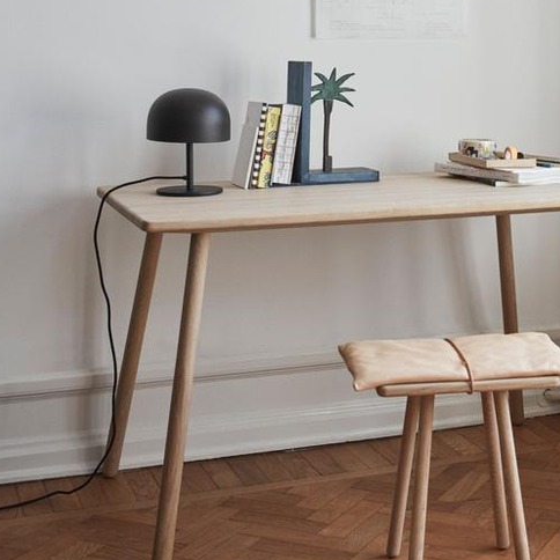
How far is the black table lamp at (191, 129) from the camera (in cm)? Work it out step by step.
Edge pixels: (188, 88), (188, 197)
Actual size ≈ 25.4 cm
Apparent size = 197 - 88 = 109 px
Focal length ≈ 1220 px
Distance = focal length × actual size / apparent size = 1220 × 25.4 / 109 = 284.3 cm
